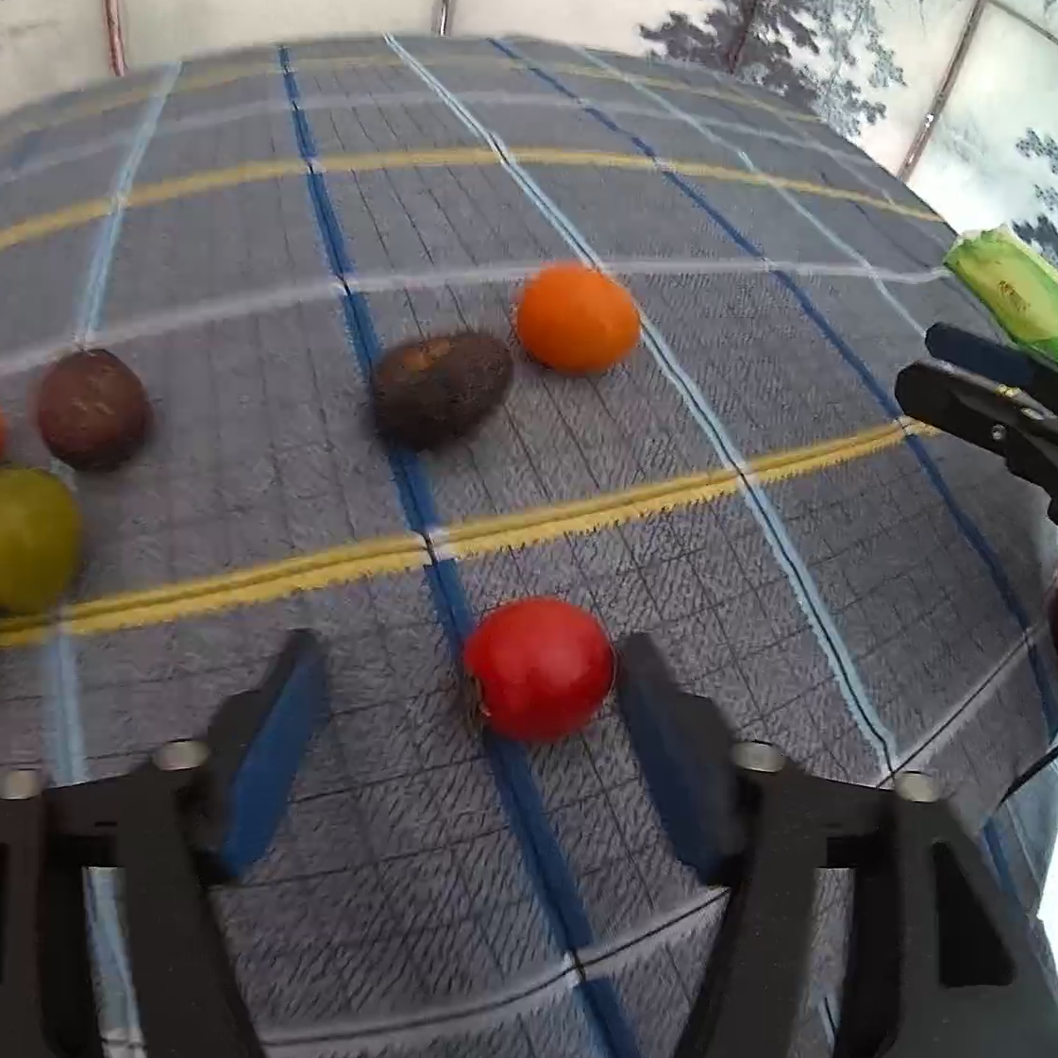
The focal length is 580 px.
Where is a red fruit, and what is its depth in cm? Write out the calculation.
Location: (539, 668)
Opposite edges: (475, 691), (610, 642)
Span in the image = √((610 - 475)² + (691 - 642)²) = 144 px
True span ≈ 2.9 cm
Depth = focal length × true span / span in the image = 580 × 2.9 / 144 = 11.7 cm
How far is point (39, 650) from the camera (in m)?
0.117
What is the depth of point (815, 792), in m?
0.064
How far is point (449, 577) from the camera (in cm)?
14.5
